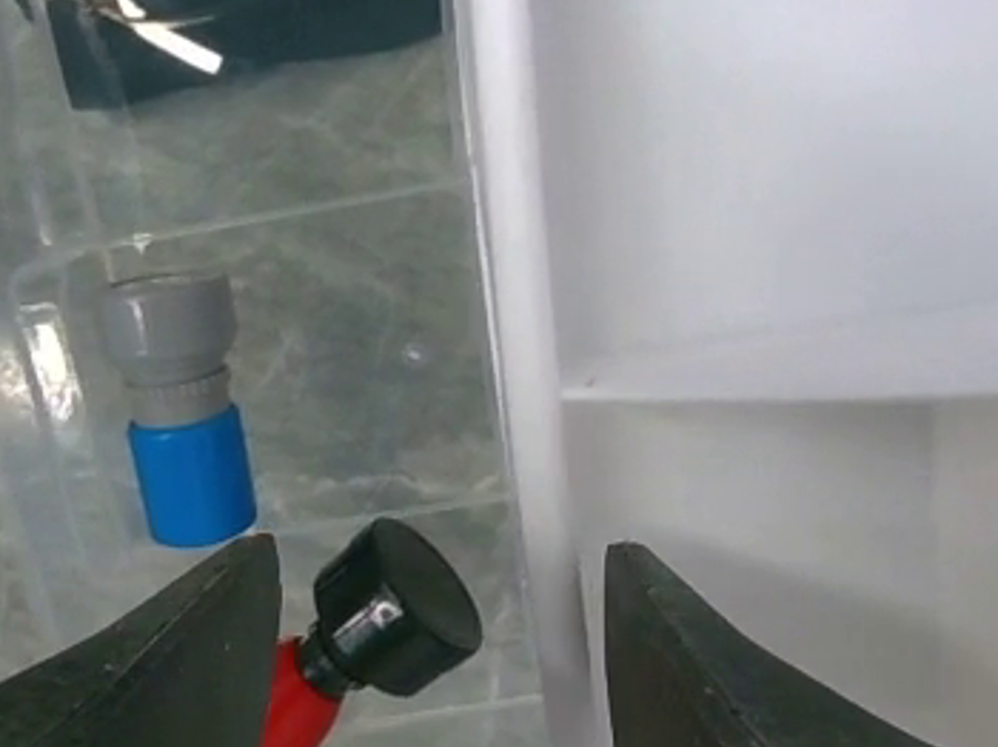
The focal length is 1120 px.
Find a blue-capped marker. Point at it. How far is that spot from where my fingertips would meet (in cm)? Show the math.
Where the fingertips would meet: pixel (435, 564), depth ≈ 14.9 cm
Blue-capped marker: pixel (172, 323), depth ≈ 25.8 cm
Forward = object depth - fingertip depth = 25.8 - 14.9 = 10.9 cm
Right of the fingertips ≈ -6.4 cm
Down from the fingertips ≈ -4.2 cm
Total distance = sqrt(forward^2 + right^2 + down^2) = sqrt(10.9^2 + (-6.4)^2 + (-4.2)^2) = 13.3 cm
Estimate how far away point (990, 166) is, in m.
0.17
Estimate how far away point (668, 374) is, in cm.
16.7
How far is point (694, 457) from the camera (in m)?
0.18
